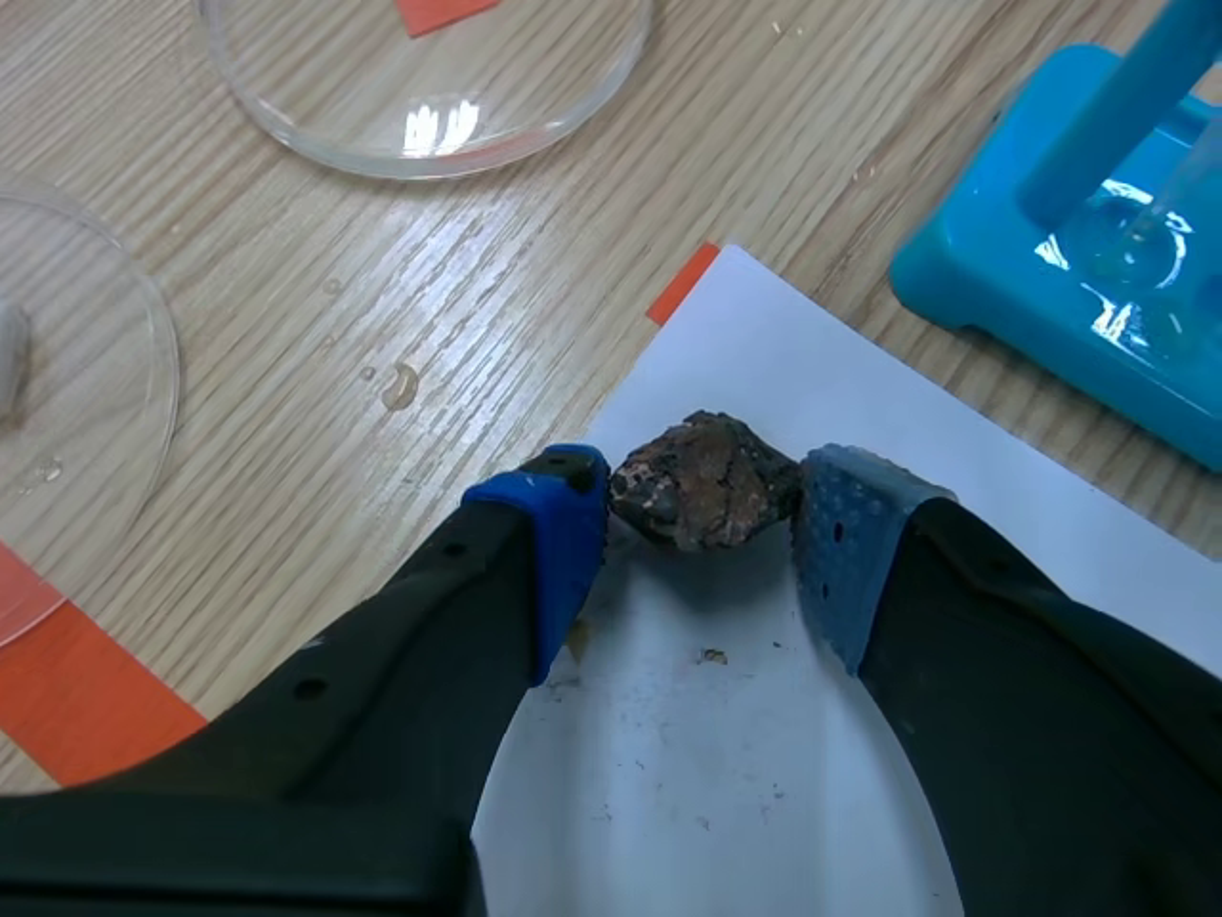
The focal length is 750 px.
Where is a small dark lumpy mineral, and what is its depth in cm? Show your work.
Pixel: (707, 486)
Edge pixels: (666, 543), (752, 430)
Size in the image = √((752 − 666)² + (543 − 430)²) = 142 px
Physical size ≈ 2.4 cm
Depth = focal length × physical size / size in the image = 750 × 2.4 / 142 = 12.7 cm
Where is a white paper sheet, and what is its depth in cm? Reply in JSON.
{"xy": [673, 784], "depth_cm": 11.2}
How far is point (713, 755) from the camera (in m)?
0.113
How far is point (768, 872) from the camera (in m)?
0.109
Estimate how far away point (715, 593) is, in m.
0.120
